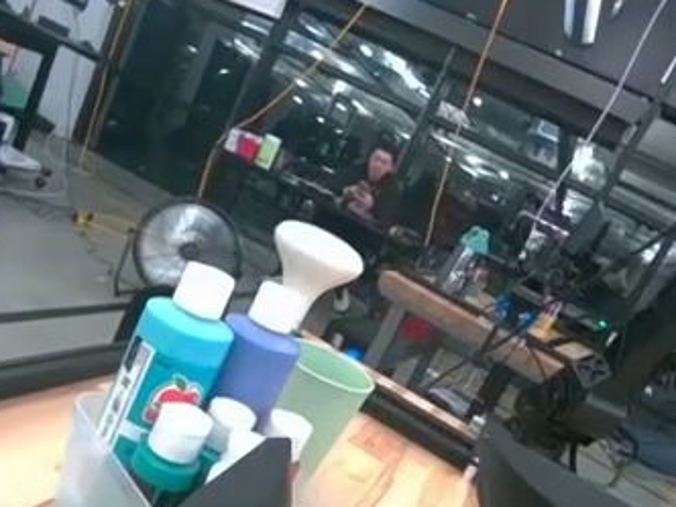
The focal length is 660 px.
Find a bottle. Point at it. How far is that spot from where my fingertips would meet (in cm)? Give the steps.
Where the fingertips would meet: at (397, 465), depth ≈ 11.0 cm
Bottle: at (176, 355), depth ≈ 33.7 cm
Ahead = object depth - fingertip depth = 33.7 - 11.0 = 22.7 cm
Right of the fingertips ≈ -9.2 cm
Down from the fingertips ≈ -1.7 cm
Total distance = √(ahead² + right² + down²) = √(22.7² + (-9.2)² + (-1.7)²) = 24.6 cm
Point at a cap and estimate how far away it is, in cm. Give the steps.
Pixel: (202, 292)
Edge pixels: (180, 281), (228, 300)
Size in pixels = √((228 - 180)² + (300 - 281)²) = 52 px
Actual size ≈ 2.6 cm
Depth = focal length × actual size / size in pixels = 660 × 2.6 / 52 = 33.0 cm
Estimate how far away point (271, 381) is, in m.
0.383
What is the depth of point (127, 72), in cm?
484.7
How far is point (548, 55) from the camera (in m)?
4.293
